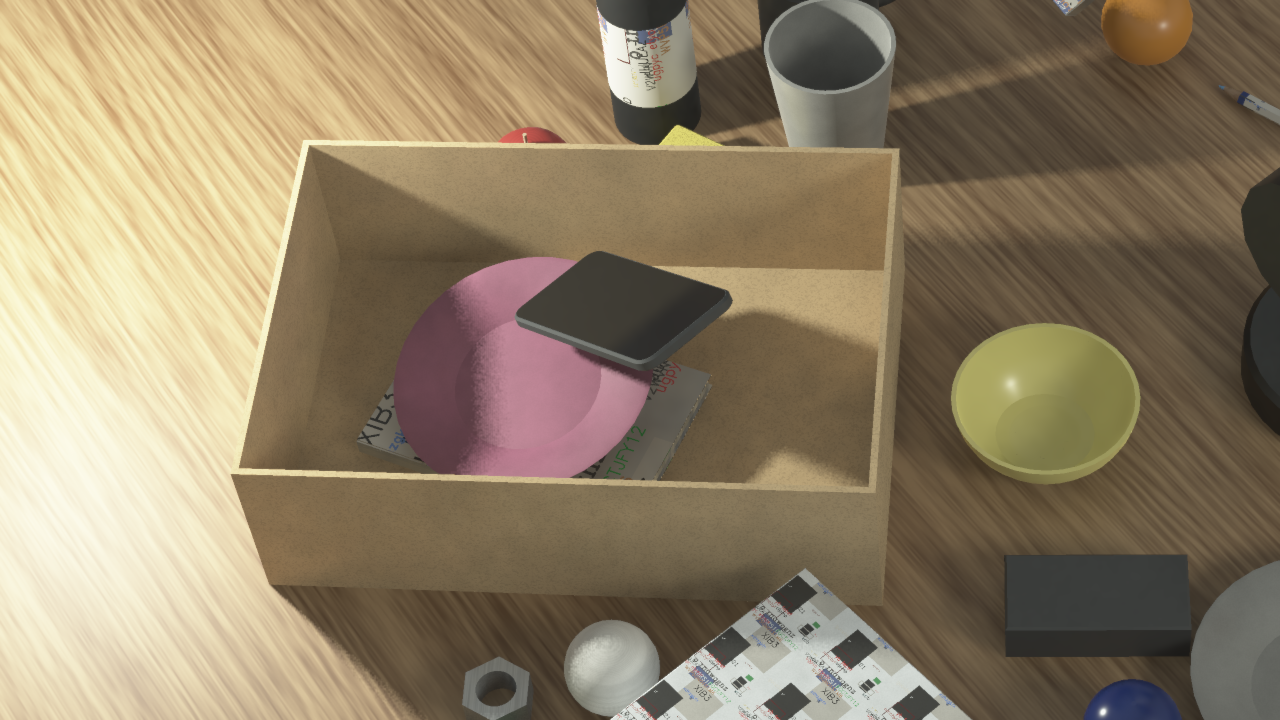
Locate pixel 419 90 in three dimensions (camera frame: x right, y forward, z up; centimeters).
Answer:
(-15.4, 217.3, 18.8)

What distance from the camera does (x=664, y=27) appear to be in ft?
6.669

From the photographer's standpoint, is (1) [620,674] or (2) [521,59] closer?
(1) [620,674]

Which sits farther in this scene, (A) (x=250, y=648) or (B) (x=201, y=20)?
(B) (x=201, y=20)

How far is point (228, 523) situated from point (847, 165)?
449 millimetres

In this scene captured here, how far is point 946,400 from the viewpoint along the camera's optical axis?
6.463 feet

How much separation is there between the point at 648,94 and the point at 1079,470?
16.06 inches

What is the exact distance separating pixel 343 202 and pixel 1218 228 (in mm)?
570

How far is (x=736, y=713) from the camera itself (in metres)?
1.779

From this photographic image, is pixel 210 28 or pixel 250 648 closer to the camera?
pixel 250 648

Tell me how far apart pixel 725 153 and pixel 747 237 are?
8.3 centimetres

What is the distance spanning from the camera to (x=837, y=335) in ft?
6.580

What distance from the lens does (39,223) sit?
213.3 cm

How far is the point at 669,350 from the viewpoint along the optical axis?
72.80 inches

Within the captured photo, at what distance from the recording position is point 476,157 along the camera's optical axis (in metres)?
1.984

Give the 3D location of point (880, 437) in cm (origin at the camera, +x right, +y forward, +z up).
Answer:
(14.0, 182.2, -4.5)

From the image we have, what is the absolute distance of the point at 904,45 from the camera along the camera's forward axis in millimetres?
2155
